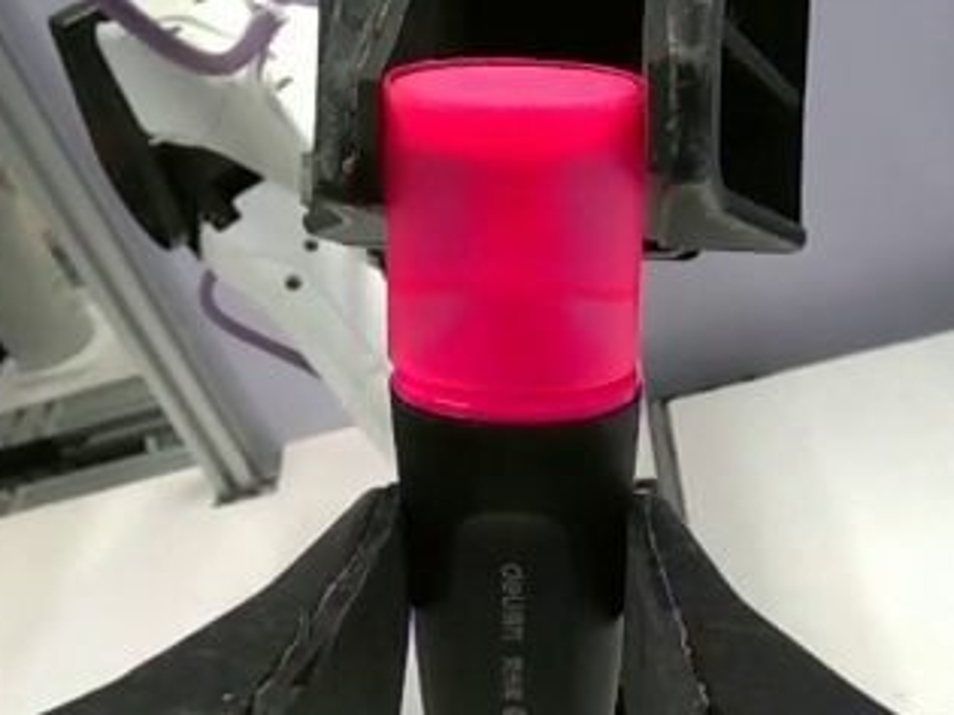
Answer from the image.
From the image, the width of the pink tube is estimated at 27mm.
